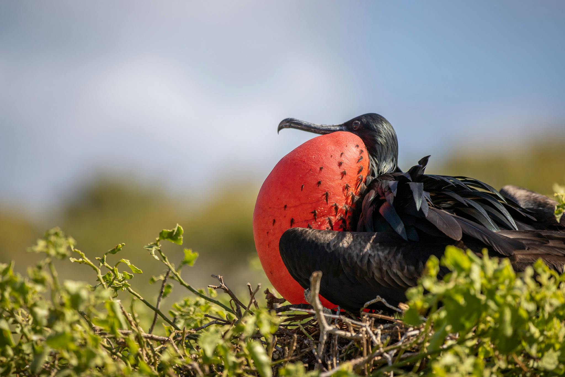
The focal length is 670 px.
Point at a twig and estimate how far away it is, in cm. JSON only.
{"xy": [189, 285], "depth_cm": 106.4}
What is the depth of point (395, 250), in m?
1.166
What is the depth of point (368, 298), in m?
1.181
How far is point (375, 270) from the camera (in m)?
1.156
